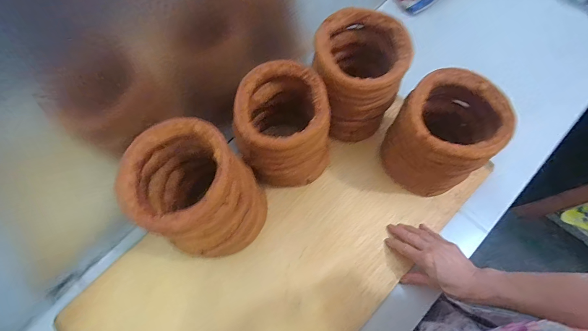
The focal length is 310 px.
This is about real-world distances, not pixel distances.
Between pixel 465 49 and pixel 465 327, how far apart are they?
3.037ft

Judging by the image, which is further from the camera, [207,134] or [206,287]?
[206,287]

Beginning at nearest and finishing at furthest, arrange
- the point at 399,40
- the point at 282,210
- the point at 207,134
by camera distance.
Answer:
the point at 207,134, the point at 399,40, the point at 282,210

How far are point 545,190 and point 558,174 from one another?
0.273ft

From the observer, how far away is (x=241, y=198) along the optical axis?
458 millimetres

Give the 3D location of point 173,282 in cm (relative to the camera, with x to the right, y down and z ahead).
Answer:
(-22.2, 21.3, 56.4)

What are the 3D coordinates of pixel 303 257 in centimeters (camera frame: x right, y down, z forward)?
(1.7, 16.9, 56.7)

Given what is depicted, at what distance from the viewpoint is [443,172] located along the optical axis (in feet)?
1.556

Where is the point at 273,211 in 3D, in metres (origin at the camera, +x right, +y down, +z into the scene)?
(-0.040, 0.088, 0.588)

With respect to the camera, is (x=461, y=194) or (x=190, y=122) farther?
(x=461, y=194)

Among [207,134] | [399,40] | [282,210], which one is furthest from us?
[282,210]

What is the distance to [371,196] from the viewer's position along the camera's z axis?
599 mm

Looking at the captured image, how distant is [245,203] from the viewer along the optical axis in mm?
472

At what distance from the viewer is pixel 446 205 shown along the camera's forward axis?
581 mm

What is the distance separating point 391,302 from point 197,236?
368mm

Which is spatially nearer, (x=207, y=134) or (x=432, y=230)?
(x=207, y=134)

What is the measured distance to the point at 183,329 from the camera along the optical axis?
54.1 cm

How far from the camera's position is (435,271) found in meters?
0.479

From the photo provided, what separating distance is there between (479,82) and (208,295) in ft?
1.890

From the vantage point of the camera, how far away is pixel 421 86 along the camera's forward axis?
47.1 centimetres

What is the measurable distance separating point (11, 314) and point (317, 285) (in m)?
0.610

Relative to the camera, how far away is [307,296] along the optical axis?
0.548 m

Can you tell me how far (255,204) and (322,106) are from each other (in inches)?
7.74
